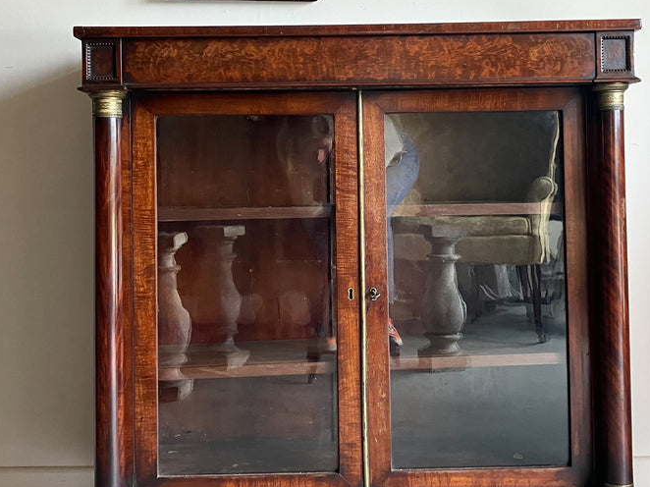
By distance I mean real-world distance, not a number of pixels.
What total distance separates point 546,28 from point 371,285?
24.4 inches

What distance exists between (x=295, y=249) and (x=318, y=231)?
0.06 m

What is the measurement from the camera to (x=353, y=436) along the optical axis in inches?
60.8

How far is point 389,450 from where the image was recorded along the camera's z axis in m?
1.55

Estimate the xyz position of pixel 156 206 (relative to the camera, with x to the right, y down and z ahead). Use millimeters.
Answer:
(-345, -78, 1522)

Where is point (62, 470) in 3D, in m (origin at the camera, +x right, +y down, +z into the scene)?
(-0.64, 0.55, 1.89)

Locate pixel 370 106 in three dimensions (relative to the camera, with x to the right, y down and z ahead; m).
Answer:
(0.09, -0.28, 1.49)

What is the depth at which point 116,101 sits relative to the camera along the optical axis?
1.46 metres

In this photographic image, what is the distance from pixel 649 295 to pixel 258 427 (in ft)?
3.40

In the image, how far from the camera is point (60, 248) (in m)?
1.86

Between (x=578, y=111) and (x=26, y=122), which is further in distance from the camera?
(x=26, y=122)

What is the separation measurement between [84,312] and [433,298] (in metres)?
0.88

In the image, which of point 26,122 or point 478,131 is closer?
point 478,131

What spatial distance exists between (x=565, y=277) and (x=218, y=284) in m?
0.72

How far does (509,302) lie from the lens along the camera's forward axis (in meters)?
1.55

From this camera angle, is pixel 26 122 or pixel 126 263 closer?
pixel 126 263

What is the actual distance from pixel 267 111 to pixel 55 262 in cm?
73

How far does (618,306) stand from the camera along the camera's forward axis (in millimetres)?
1509

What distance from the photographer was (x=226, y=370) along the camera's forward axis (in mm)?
1567

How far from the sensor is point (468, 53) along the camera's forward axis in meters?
1.44

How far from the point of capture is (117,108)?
1461 mm
